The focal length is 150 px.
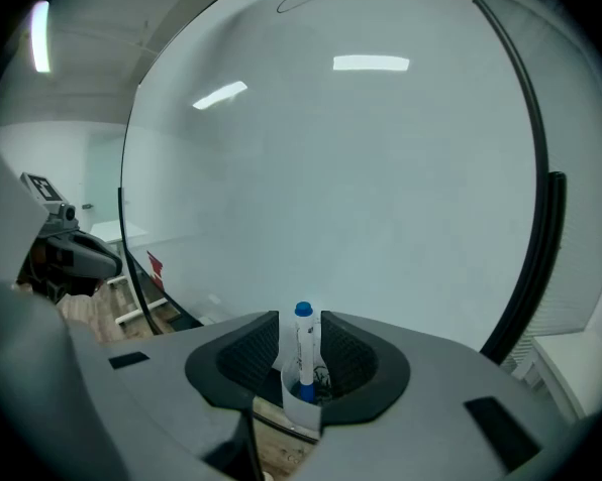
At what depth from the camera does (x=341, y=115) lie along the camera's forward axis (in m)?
0.09

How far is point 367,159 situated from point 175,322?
44.3 centimetres

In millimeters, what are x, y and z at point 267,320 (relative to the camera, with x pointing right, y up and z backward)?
(-22, -52, -92)

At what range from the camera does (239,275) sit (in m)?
0.17

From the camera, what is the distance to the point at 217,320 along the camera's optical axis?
0.729ft

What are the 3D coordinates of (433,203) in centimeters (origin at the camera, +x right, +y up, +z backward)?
(8.9, 2.4, -8.1)

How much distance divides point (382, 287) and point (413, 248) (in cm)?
3.8

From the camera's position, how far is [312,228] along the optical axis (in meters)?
0.12

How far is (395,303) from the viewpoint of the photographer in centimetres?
10.5

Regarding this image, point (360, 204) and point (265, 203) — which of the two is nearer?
point (360, 204)

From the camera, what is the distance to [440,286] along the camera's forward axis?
8.8 centimetres

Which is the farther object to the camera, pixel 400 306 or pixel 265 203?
pixel 265 203

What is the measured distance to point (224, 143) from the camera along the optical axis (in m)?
0.14

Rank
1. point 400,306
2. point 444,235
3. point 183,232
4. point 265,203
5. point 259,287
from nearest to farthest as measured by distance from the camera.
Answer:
point 444,235 → point 400,306 → point 265,203 → point 259,287 → point 183,232

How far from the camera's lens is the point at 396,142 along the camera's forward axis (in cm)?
8.2

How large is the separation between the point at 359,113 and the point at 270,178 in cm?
8.9

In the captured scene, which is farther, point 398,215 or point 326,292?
point 326,292

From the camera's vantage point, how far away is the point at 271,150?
121 mm

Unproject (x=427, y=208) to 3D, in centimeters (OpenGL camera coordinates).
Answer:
(8.5, 2.1, -8.4)

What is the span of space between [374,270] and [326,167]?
0.281ft

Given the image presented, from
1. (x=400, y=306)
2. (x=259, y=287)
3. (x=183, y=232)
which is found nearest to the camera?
(x=400, y=306)

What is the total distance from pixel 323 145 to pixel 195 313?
1.169ft

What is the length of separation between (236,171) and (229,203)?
0.03 m
